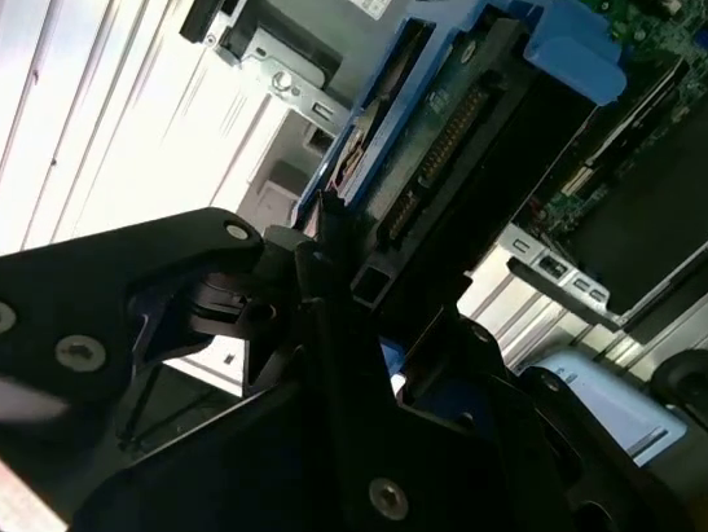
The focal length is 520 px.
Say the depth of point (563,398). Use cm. 11.6 cm
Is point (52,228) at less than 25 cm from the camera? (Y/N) N
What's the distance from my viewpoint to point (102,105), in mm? 448 mm
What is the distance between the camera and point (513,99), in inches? 4.2 in
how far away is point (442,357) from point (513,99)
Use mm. 60 mm
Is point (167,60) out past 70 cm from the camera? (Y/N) N
